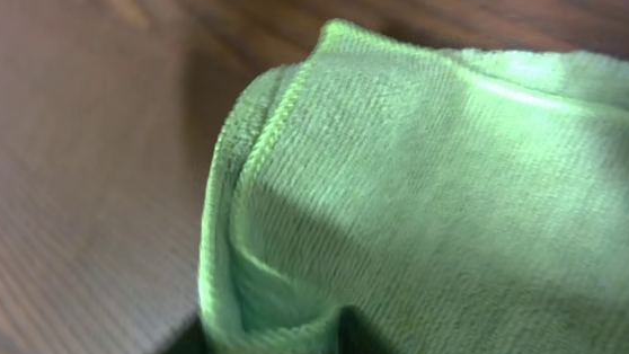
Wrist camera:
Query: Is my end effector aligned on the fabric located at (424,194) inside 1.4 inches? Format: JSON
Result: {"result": false}
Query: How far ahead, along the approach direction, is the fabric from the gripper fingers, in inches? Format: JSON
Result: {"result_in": 1.3}
